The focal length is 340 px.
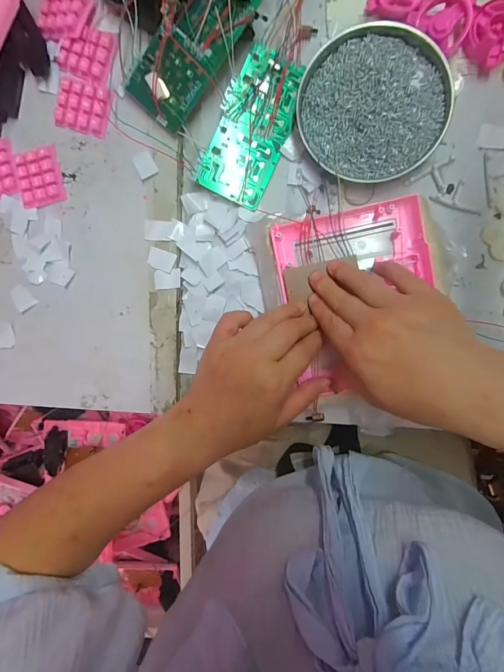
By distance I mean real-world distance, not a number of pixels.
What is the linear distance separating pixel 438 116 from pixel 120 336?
1.236ft

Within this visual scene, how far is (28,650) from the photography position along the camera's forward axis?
214mm

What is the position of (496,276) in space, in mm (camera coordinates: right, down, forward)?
(238, -58, 331)

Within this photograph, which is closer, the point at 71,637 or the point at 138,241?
the point at 71,637

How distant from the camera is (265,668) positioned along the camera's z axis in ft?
0.608

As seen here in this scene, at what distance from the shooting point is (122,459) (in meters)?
0.284

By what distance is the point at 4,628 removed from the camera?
216mm

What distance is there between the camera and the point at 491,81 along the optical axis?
0.321m

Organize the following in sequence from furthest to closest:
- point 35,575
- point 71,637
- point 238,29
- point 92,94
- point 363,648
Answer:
point 92,94
point 238,29
point 35,575
point 71,637
point 363,648

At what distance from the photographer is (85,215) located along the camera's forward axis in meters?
0.373

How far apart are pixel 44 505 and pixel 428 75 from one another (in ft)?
1.650

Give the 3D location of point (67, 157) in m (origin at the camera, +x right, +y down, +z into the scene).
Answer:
(-0.200, -0.194, 0.368)

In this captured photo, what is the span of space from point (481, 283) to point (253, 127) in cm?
27.4

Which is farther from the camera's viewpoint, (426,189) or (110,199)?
(110,199)

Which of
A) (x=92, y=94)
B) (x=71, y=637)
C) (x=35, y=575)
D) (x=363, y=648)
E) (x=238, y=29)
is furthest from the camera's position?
(x=92, y=94)

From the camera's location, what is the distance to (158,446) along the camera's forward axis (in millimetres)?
278

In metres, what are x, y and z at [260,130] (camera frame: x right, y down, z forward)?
(0.008, -0.207, 0.342)

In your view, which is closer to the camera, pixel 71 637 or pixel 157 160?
pixel 71 637

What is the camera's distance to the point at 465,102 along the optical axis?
32.6 cm

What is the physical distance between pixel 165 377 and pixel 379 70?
364 mm

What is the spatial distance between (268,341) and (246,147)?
0.210 meters

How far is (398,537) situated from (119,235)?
1.226 feet

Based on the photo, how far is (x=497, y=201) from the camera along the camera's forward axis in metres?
0.326
